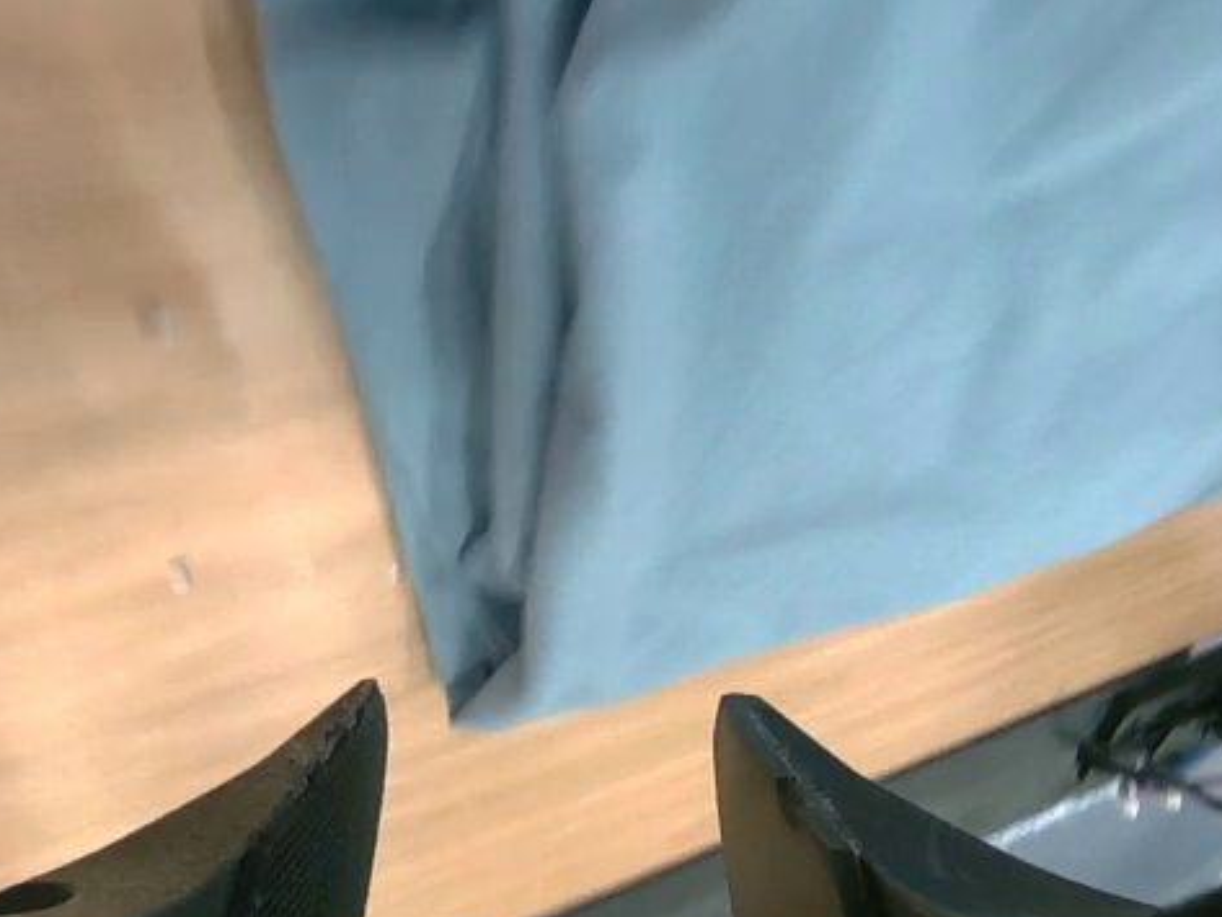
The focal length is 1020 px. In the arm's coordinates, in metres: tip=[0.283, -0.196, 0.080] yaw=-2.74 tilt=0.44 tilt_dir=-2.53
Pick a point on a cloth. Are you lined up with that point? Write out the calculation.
Cloth: pixel (794, 295)
Going straight down, the gripper lands at: (421, 460)
Offset right in the image ≈ 0.075 m
Offset up in the image ≈ 0.019 m
Image right, in the arm's axes = (cos(yaw), sin(yaw)) = (cos(-2.74), sin(-2.74)) = (-0.920, -0.391)
Image up, in the arm's axes = (-sin(yaw), cos(yaw)) = (0.391, -0.920)
Move = offset right · image right + offset up · image up = 0.075 · (-0.920, -0.391) + 0.019 · (0.391, -0.920) = (-0.062, -0.047) m
New position = tip + move = (0.283, -0.196) + (-0.062, -0.047) = (0.221, -0.243) m
Distance to move = √((-0.062)² + (-0.047)²) = 0.078 m
Lined up (within 0.02 m)? 0.078 ≥ 0.02, so no
